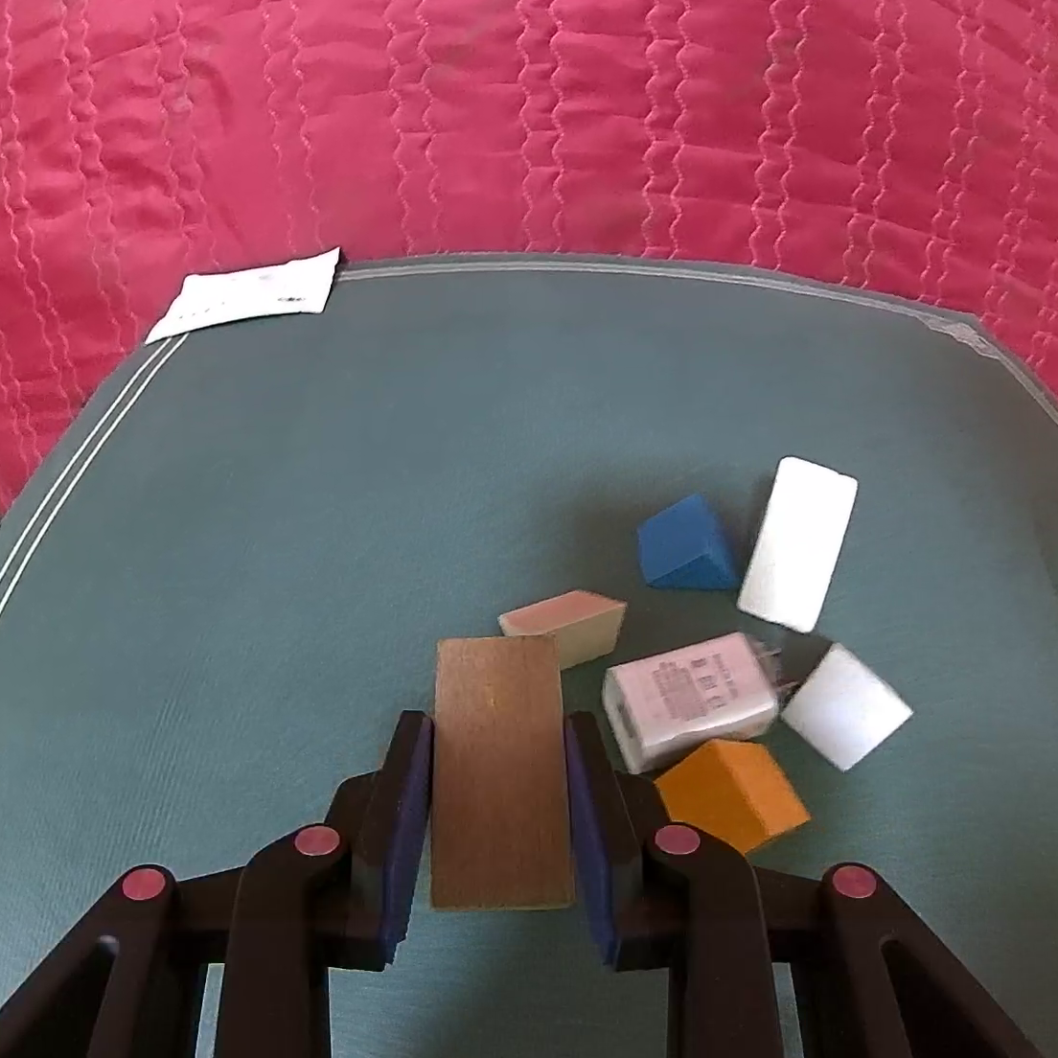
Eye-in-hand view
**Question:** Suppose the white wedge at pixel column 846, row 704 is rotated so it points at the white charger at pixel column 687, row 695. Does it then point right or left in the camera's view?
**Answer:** left

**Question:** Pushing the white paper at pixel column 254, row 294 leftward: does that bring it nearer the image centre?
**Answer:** no

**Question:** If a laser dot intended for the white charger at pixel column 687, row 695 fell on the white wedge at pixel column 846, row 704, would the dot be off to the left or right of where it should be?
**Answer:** right

